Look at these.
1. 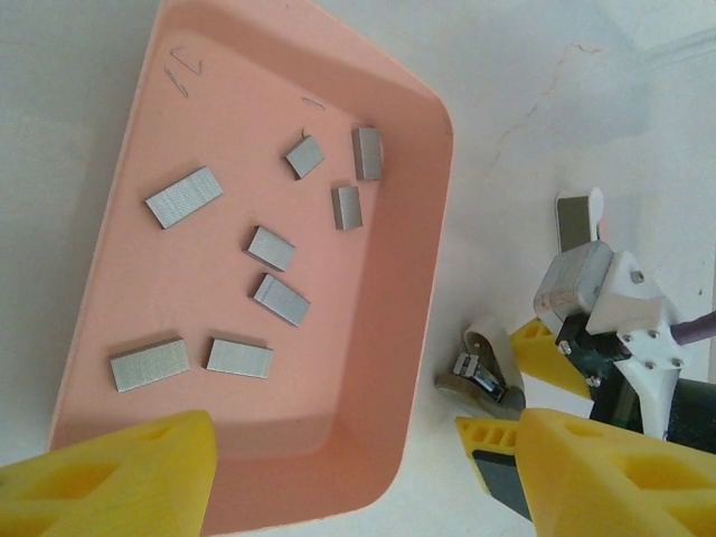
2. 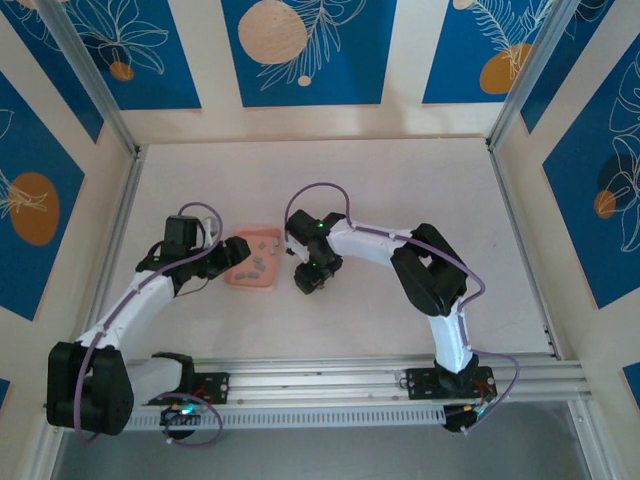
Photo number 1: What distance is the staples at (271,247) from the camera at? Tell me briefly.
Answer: The depth is 7.4 inches.
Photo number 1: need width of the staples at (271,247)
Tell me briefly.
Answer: It's about 0.5 inches across.
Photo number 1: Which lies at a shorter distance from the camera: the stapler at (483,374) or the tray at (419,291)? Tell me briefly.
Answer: The tray is the nearer one.
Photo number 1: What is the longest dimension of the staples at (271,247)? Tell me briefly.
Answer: 0.7 inches or so.
